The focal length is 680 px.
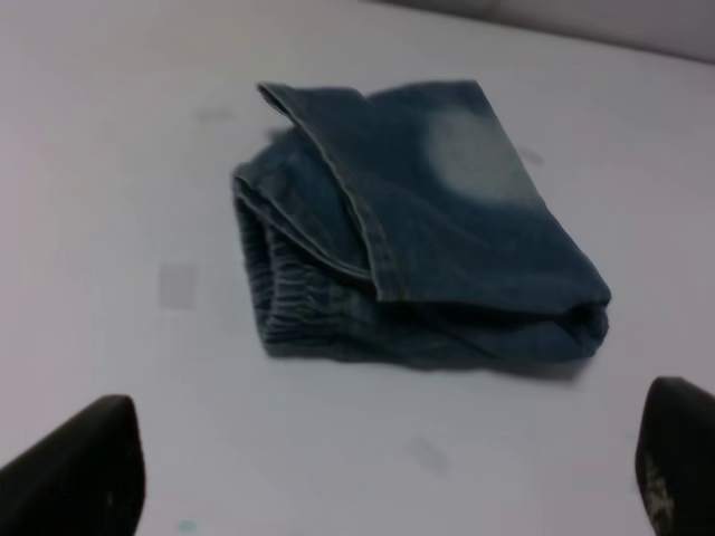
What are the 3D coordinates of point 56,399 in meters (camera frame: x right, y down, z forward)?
(-0.134, 0.057, 0.301)

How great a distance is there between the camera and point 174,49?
458 millimetres

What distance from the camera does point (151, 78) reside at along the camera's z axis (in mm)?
437

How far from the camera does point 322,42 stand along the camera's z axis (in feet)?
1.609

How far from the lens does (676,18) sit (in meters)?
0.612

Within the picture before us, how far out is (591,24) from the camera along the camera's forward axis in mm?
607

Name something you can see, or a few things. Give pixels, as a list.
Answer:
- shorts (426, 212)

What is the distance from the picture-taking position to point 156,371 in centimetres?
31.3

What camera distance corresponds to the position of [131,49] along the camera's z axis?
0.450 metres

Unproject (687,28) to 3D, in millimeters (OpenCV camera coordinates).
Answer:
(297, -220, 623)

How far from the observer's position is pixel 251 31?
48.5 centimetres

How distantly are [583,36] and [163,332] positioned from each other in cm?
47.9
